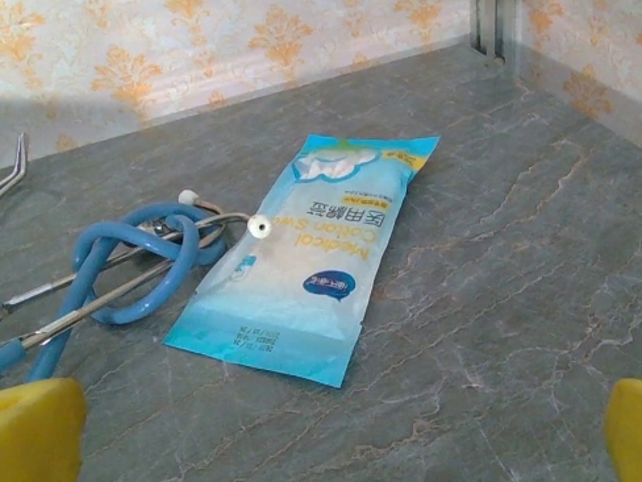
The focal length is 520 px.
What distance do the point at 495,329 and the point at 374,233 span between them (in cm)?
7.6

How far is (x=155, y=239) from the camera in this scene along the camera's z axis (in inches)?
10.18

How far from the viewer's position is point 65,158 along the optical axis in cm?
42.9

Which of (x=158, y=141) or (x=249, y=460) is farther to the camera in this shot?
(x=158, y=141)

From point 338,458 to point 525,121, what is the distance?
262mm

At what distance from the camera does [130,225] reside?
0.263 metres

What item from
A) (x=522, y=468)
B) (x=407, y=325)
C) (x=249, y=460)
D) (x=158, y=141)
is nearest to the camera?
(x=522, y=468)

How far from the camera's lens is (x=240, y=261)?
0.267 meters

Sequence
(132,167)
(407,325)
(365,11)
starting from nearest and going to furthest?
(407,325), (132,167), (365,11)

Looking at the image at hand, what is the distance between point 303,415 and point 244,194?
170 mm

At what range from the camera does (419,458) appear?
0.604ft

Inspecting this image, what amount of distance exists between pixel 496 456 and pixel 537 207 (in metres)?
0.145

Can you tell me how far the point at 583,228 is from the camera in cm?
25.6

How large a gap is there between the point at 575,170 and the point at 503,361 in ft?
0.480

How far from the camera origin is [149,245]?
25.7 cm

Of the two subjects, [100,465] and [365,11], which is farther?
[365,11]

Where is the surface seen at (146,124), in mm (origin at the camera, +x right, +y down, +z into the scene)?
(-162, -108, 479)

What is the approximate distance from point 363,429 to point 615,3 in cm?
35.6

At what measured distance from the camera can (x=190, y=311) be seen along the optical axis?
0.838ft

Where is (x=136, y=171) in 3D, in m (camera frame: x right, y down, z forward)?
(-0.138, -0.052, 0.389)

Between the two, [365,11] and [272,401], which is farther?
[365,11]

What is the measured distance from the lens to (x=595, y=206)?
0.876 ft

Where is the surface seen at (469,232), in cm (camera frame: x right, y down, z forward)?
(7.9, -0.5, 27.0)
